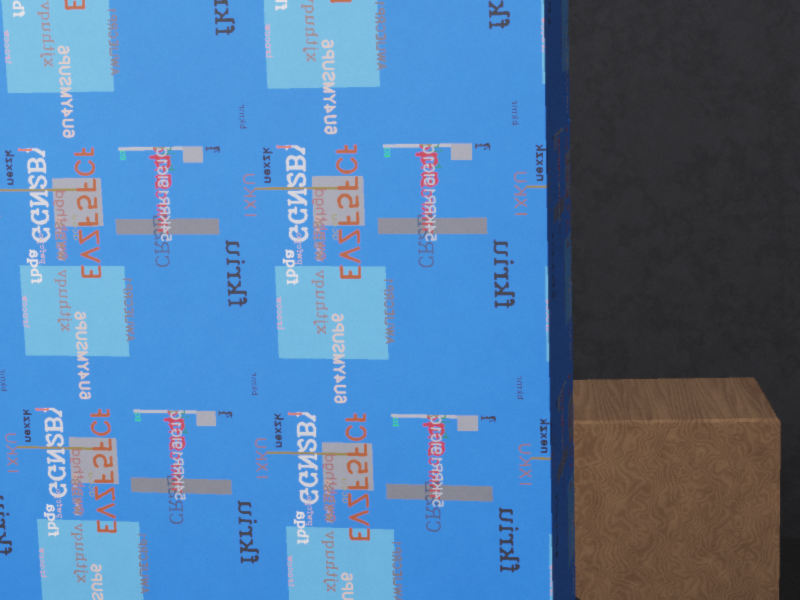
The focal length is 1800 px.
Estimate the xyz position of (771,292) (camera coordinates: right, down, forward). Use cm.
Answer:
(71.3, -1.4, 345.8)

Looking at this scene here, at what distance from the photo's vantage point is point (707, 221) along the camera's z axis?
11.355 ft

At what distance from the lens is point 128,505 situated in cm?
41.4

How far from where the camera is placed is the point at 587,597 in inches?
99.92

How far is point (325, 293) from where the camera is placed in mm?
396

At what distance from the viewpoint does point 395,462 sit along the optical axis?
400mm

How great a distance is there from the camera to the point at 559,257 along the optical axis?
0.410 m

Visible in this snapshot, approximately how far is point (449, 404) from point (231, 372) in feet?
0.163

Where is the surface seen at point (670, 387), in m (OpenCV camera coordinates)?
(0.402, 0.130, 2.675)

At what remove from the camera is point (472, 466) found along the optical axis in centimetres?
39.7

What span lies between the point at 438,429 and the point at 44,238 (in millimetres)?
99

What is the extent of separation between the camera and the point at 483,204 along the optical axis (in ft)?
1.265

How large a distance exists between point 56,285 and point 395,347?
79 mm

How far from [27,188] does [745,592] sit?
2.235 metres

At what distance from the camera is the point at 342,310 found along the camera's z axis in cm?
39.6

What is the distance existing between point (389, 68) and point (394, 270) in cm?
4.4

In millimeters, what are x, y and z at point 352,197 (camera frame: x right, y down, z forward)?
(-10, -22, 391)

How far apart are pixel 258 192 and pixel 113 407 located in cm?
6.1
